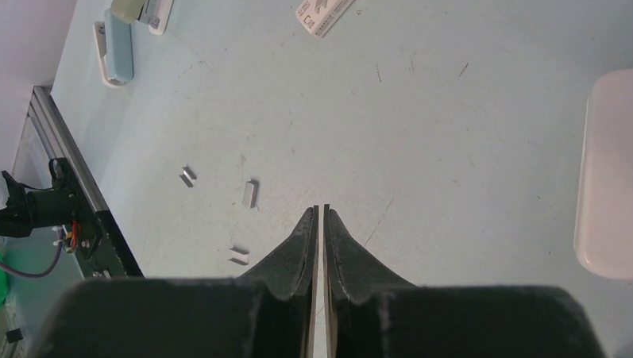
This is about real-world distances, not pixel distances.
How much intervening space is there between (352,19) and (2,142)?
88.1 cm

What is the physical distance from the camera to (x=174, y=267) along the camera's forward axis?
45.8cm

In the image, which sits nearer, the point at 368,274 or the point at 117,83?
the point at 368,274

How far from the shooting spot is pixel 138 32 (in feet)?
1.61

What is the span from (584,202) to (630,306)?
0.272ft

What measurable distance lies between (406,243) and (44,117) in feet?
2.54

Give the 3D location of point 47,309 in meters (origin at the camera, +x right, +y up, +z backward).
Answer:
(-0.567, -0.274, -0.729)

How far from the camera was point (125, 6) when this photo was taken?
406 mm

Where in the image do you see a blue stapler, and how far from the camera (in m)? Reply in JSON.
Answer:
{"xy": [117, 44], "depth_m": 0.488}

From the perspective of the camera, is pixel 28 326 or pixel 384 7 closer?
pixel 384 7

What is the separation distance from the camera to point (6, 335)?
82.4 cm

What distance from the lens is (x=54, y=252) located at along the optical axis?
69.8 centimetres

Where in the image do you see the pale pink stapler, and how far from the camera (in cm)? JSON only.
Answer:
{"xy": [615, 175], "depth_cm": 16.3}

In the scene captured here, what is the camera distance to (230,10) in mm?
380

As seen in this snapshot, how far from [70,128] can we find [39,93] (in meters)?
0.18

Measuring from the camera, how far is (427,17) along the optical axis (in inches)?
10.09

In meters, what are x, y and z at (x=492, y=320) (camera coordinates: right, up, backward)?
(0.016, -0.013, -0.031)

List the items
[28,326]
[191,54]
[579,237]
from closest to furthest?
[579,237]
[191,54]
[28,326]

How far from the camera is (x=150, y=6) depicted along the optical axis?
0.43 m
